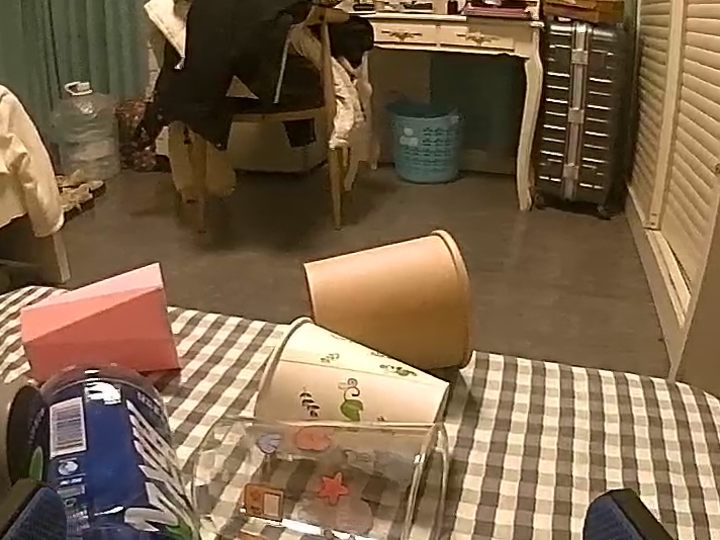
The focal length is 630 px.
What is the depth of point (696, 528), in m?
0.258
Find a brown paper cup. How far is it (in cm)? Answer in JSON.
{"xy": [403, 301], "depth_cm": 34.7}
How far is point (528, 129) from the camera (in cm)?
208.7
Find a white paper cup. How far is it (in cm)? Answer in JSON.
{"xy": [319, 375], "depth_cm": 28.8}
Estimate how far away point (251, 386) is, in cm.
38.0
